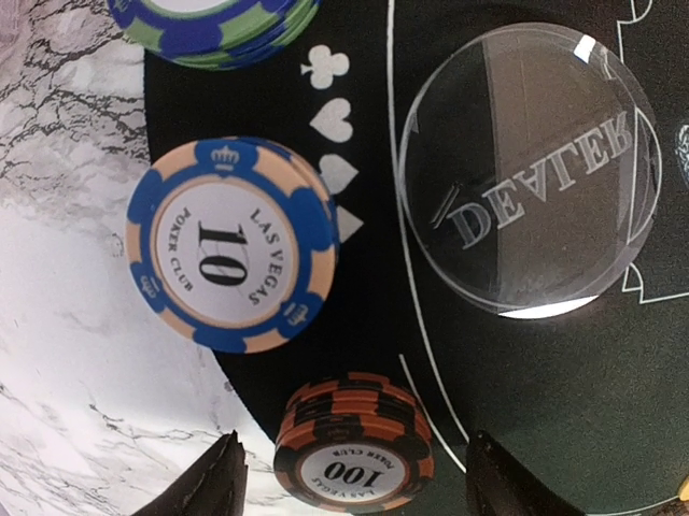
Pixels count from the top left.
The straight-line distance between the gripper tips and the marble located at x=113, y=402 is 83mm.
